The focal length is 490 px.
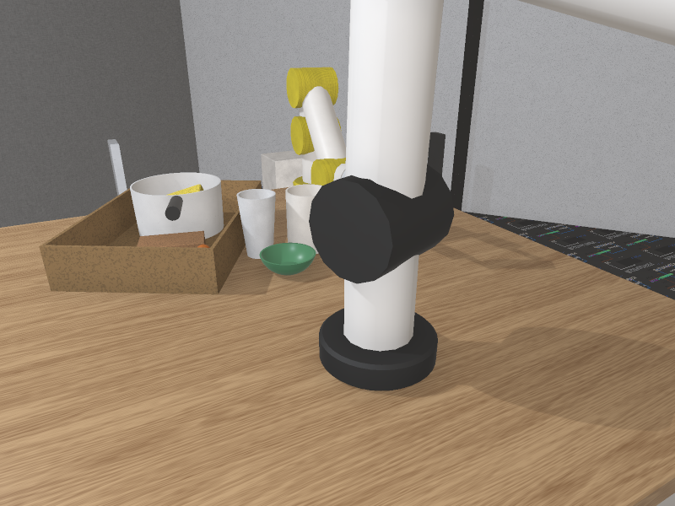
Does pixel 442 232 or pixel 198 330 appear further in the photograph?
pixel 198 330

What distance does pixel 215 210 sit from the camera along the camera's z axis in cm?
94.3

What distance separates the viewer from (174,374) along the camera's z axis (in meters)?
0.562

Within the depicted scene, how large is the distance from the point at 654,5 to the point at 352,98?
279mm

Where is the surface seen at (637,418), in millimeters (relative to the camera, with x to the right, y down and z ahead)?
(307, 170, 496)

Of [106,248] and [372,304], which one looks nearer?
[372,304]

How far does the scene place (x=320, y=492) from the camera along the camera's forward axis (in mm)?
415

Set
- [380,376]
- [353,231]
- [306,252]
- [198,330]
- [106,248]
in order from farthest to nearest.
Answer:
[306,252]
[106,248]
[198,330]
[380,376]
[353,231]

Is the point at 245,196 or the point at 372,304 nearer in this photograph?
the point at 372,304

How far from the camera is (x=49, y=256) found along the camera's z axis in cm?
72.3

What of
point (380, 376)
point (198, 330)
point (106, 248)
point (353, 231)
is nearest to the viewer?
point (353, 231)

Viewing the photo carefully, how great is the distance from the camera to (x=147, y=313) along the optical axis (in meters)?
0.687

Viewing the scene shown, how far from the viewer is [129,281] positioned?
735mm

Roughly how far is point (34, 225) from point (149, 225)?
0.992 ft

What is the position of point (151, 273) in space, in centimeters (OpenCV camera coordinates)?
(-27.9, 3.1, 72.8)

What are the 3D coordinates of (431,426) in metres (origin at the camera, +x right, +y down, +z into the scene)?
(0.094, 0.174, 0.486)

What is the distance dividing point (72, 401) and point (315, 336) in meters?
0.284

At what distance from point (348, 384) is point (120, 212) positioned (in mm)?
642

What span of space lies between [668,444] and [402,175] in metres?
0.362

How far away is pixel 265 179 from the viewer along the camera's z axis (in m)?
2.770

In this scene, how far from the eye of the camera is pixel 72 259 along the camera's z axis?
2.373 feet

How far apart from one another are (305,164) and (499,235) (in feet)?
1.588

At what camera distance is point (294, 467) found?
43.9 cm
